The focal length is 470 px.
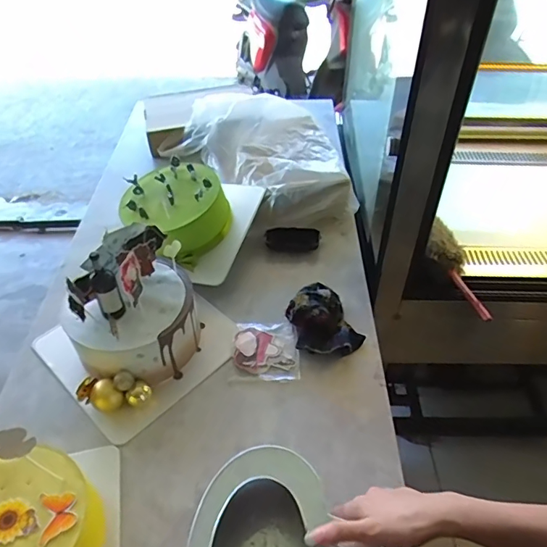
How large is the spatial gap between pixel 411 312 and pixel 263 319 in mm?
305

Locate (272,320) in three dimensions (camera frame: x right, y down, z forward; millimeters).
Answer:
(-1, 83, 841)

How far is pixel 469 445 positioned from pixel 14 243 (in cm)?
188.0

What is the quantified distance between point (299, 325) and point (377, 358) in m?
0.137

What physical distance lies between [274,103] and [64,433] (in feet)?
2.629

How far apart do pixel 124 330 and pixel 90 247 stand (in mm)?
324

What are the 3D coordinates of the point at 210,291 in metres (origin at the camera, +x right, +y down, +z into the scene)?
(-0.115, 0.033, 0.865)

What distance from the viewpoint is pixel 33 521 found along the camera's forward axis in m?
0.530

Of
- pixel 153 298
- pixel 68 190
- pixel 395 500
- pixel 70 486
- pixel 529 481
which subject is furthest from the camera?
pixel 68 190

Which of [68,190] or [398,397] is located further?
[68,190]

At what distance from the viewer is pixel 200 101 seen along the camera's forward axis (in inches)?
43.45

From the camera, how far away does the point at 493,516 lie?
38.8 cm

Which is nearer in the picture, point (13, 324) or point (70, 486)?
point (70, 486)

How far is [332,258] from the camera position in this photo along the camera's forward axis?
953 mm

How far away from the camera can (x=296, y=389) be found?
0.725 m

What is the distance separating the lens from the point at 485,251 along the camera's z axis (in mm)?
1031

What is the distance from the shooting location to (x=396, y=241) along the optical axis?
0.908 meters

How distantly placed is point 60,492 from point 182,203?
0.491 meters

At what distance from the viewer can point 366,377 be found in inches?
29.44

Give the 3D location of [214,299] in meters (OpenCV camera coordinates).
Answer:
(-0.107, 0.047, 0.860)

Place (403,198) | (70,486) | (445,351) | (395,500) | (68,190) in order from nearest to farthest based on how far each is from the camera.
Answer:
(395,500)
(70,486)
(403,198)
(445,351)
(68,190)

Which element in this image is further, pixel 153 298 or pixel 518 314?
pixel 518 314

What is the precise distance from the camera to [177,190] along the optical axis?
2.879 ft
